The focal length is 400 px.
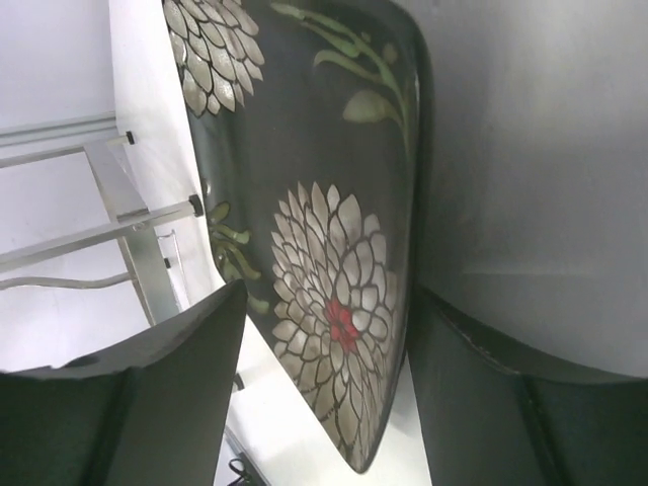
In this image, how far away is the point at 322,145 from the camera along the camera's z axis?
0.155m

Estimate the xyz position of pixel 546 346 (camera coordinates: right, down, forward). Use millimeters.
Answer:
(59, 26, 105)

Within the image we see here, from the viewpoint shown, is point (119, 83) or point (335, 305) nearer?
point (335, 305)

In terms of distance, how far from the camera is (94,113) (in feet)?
2.641

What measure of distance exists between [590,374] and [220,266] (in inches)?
9.96

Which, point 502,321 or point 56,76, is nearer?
point 502,321

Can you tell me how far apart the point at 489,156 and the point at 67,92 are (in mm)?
820

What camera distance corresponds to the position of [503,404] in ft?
0.220

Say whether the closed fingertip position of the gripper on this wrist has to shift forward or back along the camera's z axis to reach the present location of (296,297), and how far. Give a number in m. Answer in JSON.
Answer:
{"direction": "forward", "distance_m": 0.077}

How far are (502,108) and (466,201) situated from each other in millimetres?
28

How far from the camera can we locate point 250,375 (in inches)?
17.89

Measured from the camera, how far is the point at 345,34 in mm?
103

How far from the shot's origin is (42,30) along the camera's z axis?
52.2 centimetres

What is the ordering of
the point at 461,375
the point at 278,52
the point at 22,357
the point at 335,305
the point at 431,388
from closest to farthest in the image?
the point at 461,375 → the point at 431,388 → the point at 278,52 → the point at 335,305 → the point at 22,357

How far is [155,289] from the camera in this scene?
0.420m

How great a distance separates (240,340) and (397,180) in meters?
0.079

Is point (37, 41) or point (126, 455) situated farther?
point (37, 41)

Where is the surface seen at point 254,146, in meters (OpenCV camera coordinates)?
(-0.038, -0.055, 0.212)

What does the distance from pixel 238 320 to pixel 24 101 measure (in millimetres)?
795

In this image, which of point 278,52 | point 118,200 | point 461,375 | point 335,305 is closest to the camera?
point 461,375

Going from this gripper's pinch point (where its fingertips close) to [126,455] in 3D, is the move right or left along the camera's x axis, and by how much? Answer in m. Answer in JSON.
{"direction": "left", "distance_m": 0.033}

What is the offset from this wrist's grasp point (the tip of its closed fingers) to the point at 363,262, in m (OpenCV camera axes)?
(0.017, -0.012, 0.007)

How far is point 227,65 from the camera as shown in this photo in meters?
0.199

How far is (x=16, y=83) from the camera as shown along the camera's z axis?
0.626 metres

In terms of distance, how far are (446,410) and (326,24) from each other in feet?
0.354

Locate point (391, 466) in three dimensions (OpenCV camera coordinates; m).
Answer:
(0.036, 0.117, 0.211)

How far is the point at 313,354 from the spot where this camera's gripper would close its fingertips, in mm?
80
